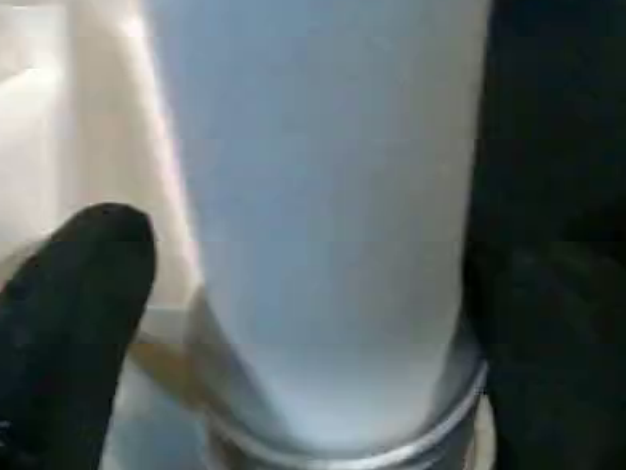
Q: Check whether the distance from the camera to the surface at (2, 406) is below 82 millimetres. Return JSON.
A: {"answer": true}
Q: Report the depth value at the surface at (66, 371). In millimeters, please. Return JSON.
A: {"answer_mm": 69}
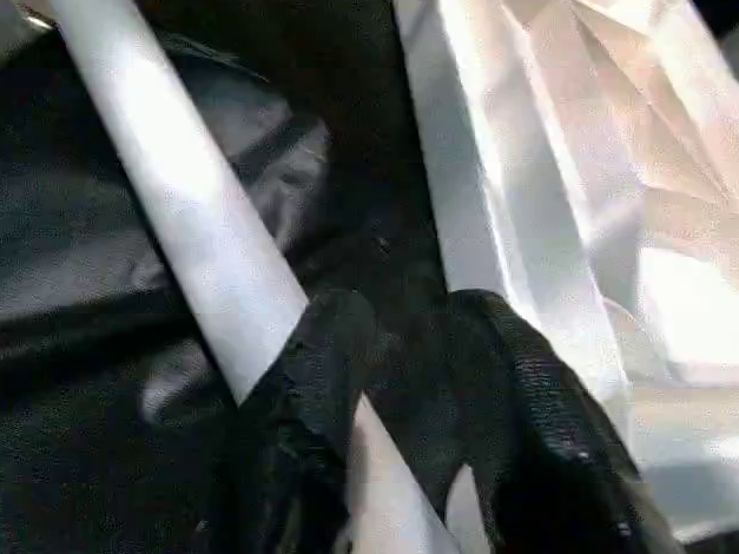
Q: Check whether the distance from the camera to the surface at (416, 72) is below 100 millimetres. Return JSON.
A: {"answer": false}
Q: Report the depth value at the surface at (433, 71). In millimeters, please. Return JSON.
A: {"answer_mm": 240}
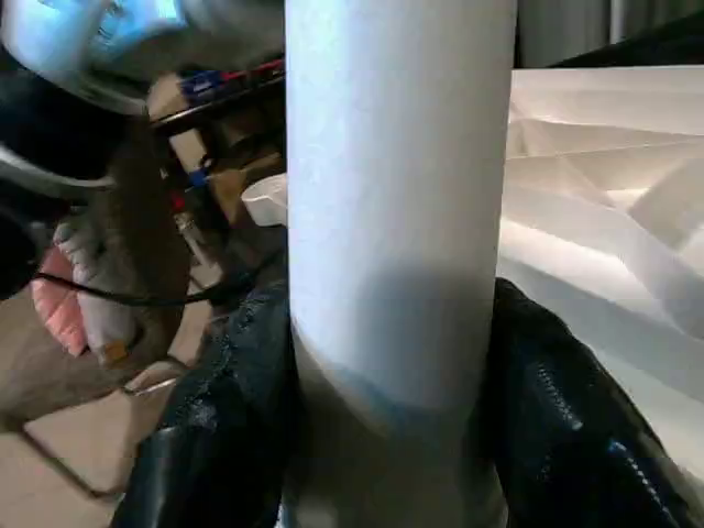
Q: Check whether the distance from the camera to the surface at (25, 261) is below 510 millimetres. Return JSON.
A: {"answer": true}
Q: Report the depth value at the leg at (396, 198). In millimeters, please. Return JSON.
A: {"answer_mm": 66}
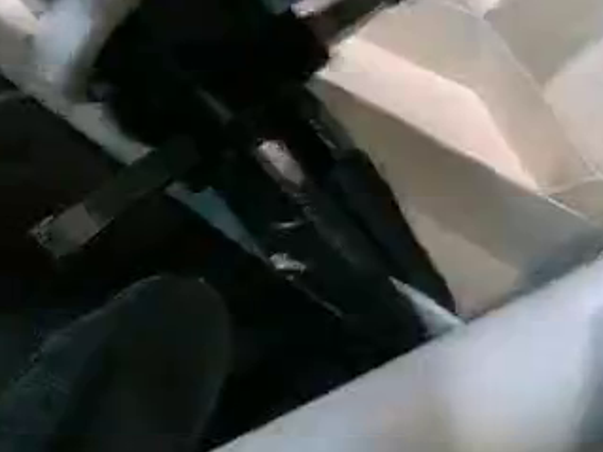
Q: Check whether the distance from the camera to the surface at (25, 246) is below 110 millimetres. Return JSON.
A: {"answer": false}
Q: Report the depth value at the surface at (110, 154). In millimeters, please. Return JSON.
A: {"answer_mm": 293}
